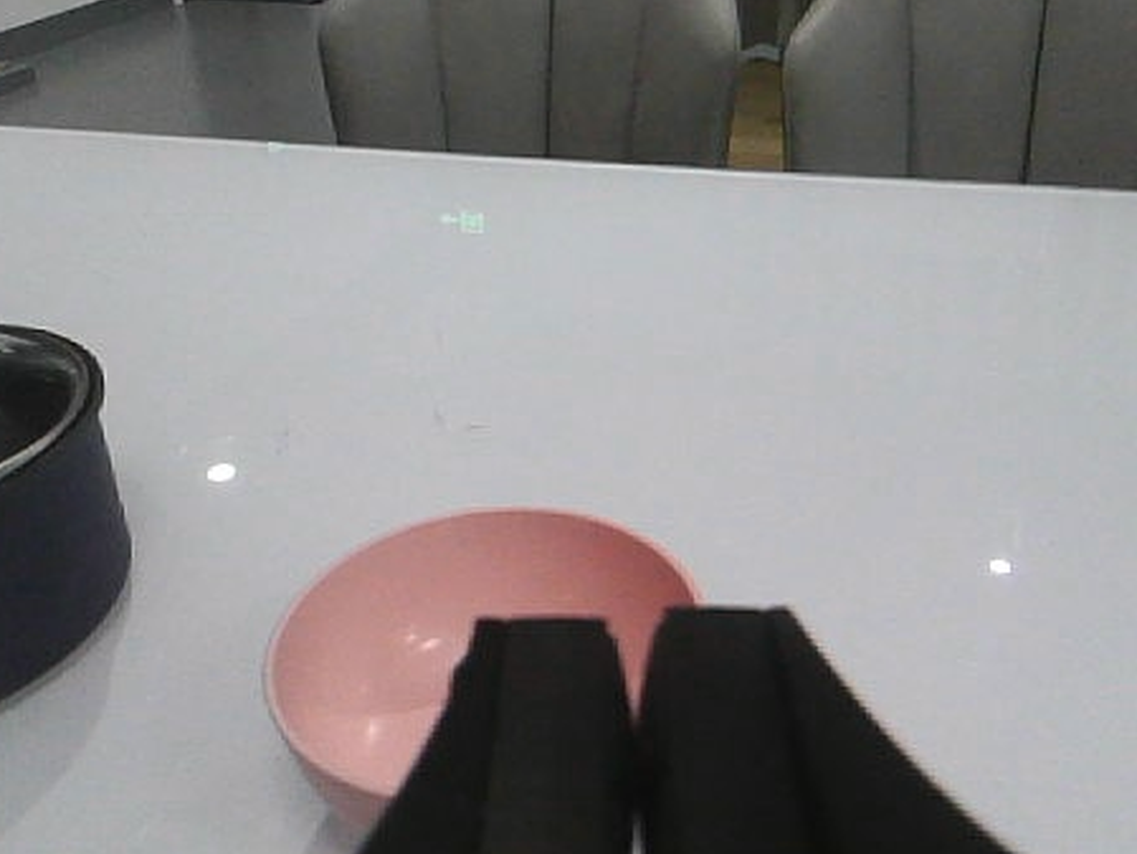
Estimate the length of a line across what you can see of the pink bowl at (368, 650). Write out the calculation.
Physical size ≈ 13.0 cm
Edge pixels: (280, 724), (659, 547)
Size in pixels = √((659 − 280)² + (724 − 547)²) = 418 px
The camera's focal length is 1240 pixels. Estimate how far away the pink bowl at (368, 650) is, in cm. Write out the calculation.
Depth = focal length × physical size ÷ size in pixels = 1240 × 13.0 ÷ 418 = 38.6 cm
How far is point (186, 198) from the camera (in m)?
0.918
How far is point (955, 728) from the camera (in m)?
0.421
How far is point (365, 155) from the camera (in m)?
0.996
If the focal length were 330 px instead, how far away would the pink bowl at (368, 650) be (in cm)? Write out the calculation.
Depth = focal length × physical size ÷ size in pixels = 330 × 13.0 ÷ 418 = 10.3 cm
